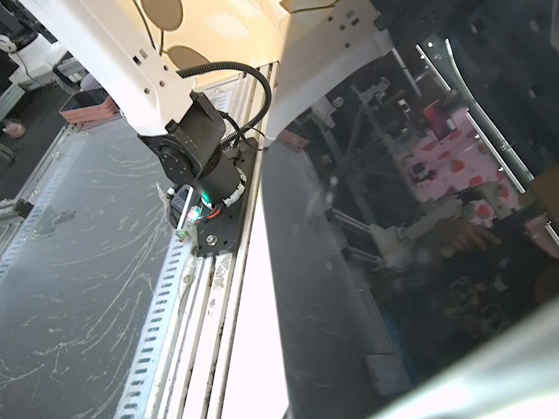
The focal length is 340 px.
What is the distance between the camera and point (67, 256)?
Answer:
I'd estimate 62.9 centimeters.
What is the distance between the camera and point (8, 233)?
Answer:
I'd estimate 75.8 centimeters.
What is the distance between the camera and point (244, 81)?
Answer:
I'd estimate 70.0 centimeters.
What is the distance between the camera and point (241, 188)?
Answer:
I'd estimate 50.7 centimeters.
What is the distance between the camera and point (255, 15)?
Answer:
I'd estimate 64.2 centimeters.
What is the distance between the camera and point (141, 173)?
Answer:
I'd estimate 67.8 centimeters.
